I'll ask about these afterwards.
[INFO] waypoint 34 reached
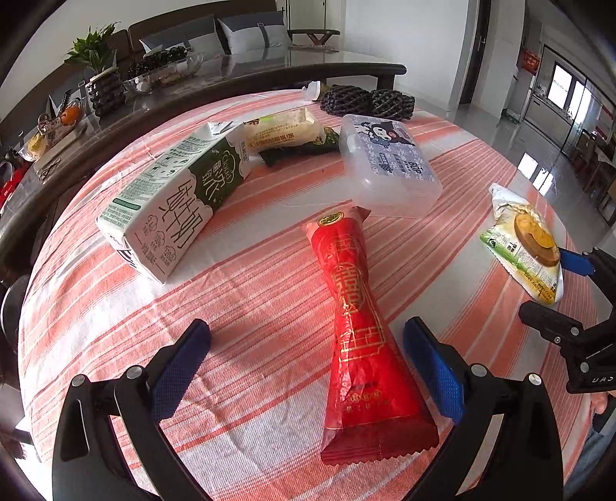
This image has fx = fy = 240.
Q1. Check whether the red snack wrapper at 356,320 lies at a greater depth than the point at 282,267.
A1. No.

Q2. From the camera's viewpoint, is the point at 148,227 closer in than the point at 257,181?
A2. Yes.

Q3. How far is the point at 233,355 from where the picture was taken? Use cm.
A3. 10 centimetres.

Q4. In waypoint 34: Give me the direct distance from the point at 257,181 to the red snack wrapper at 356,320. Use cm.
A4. 14 centimetres.

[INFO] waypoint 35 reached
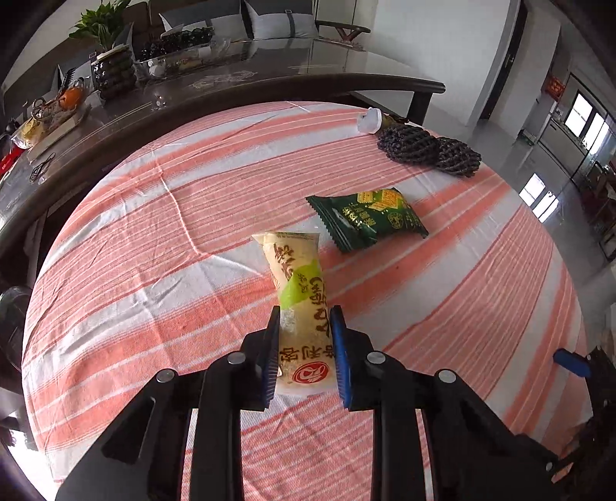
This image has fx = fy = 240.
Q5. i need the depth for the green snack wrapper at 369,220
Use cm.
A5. 16 centimetres.

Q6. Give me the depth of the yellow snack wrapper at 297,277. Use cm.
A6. 12 centimetres.

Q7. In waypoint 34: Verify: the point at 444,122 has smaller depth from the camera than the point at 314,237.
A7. No.

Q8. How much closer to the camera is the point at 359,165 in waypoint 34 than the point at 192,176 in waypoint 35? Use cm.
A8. 5 centimetres.

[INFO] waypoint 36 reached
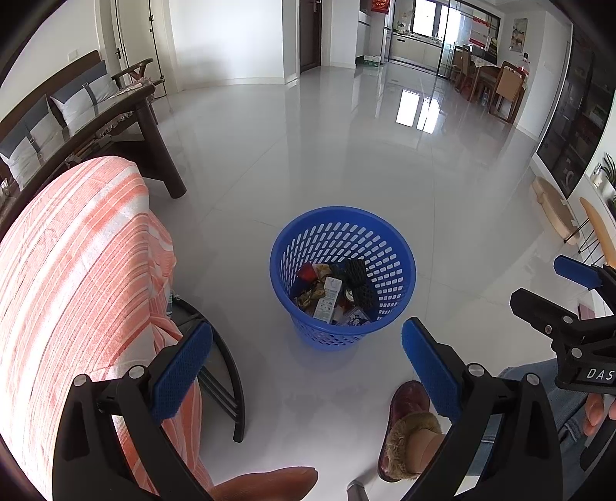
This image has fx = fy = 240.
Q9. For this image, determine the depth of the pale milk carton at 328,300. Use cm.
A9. 53 centimetres.

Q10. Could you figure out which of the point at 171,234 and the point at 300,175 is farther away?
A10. The point at 300,175.

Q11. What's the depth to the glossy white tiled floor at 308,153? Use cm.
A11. 103 centimetres.

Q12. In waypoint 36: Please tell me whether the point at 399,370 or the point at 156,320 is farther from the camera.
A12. The point at 399,370.

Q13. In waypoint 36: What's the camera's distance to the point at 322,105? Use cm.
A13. 143 centimetres.

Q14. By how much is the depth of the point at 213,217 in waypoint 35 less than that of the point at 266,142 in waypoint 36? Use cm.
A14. 93 centimetres.

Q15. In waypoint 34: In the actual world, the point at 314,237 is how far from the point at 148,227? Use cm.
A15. 9 centimetres.

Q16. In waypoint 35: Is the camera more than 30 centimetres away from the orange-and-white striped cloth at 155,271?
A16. No.

